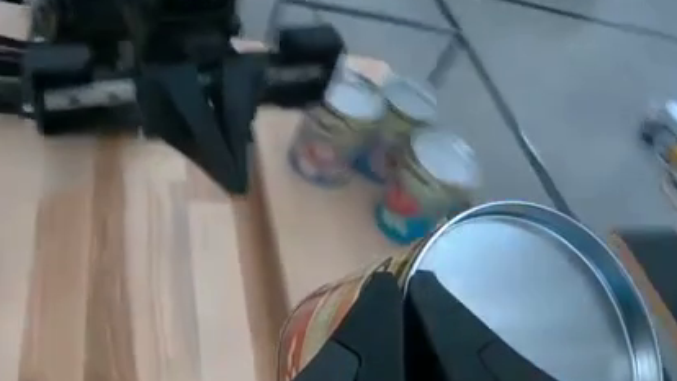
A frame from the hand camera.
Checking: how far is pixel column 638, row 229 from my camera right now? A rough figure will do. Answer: Estimated at 225 centimetres.
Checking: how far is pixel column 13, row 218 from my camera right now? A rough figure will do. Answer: Estimated at 45 centimetres.
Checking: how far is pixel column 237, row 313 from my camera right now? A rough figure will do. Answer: Estimated at 47 centimetres.
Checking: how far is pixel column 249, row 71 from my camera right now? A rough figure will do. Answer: Estimated at 31 centimetres.
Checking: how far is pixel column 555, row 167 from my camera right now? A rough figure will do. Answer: Estimated at 236 centimetres.
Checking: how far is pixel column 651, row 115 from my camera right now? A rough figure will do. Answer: Estimated at 305 centimetres.
